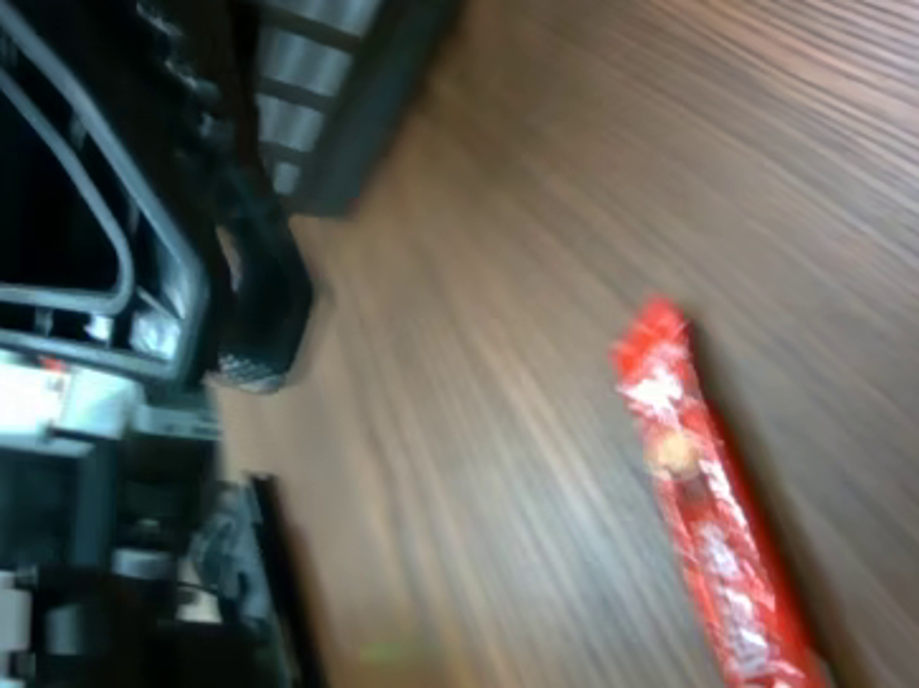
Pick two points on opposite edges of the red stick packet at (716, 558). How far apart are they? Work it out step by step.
Actual size ≈ 2.6 cm
Edges: (685, 572), (769, 537)
Size in the image = √((769 − 685)² + (572 − 537)²) = 91 px
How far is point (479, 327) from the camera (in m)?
0.383
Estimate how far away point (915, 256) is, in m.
0.213
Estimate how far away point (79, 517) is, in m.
2.459
